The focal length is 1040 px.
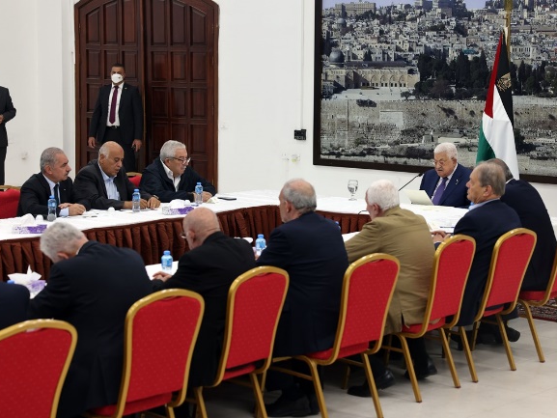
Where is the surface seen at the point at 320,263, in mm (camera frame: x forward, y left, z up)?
(4997, -199, -259)

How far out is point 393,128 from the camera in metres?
11.1

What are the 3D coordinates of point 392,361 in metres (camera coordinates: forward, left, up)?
(6.25, -0.68, -0.91)

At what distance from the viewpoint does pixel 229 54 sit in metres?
12.2

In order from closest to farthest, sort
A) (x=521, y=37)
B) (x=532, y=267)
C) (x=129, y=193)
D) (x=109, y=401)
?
(x=109, y=401)
(x=532, y=267)
(x=129, y=193)
(x=521, y=37)

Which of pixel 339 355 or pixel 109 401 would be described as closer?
pixel 109 401

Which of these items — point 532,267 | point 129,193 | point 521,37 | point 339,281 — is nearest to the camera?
point 339,281

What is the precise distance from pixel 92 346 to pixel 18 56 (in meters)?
10.2

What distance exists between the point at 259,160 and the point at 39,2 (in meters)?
3.94

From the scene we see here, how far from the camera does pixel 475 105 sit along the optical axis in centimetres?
1051

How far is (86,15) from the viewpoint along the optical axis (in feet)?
43.7

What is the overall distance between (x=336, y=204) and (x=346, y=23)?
3599 mm

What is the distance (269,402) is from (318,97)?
21.6ft

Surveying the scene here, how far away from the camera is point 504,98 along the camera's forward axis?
9.14 meters

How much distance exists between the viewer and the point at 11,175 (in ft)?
44.9

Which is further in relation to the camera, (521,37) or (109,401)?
(521,37)

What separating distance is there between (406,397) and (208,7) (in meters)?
7.69

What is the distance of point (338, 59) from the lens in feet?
37.5

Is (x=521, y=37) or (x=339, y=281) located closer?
(x=339, y=281)

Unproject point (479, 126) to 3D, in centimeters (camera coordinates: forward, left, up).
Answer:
(1048, -201, 82)

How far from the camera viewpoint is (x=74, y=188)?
24.9 ft

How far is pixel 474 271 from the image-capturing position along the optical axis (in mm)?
5881

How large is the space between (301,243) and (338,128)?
661 cm
